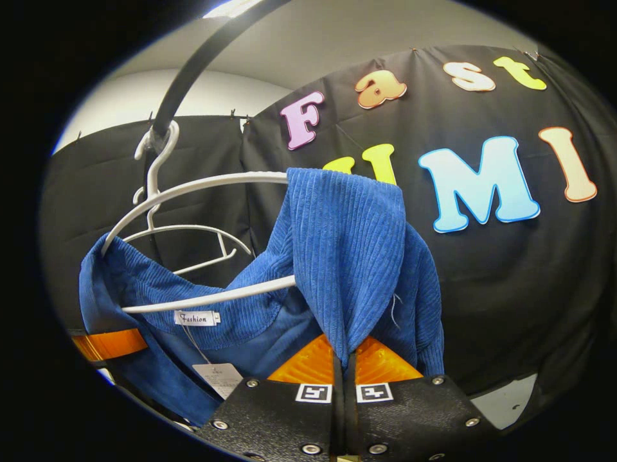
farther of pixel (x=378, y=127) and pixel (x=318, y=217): Pixel (x=378, y=127).
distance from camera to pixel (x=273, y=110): 39.0in.
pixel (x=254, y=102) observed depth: 75.3in.
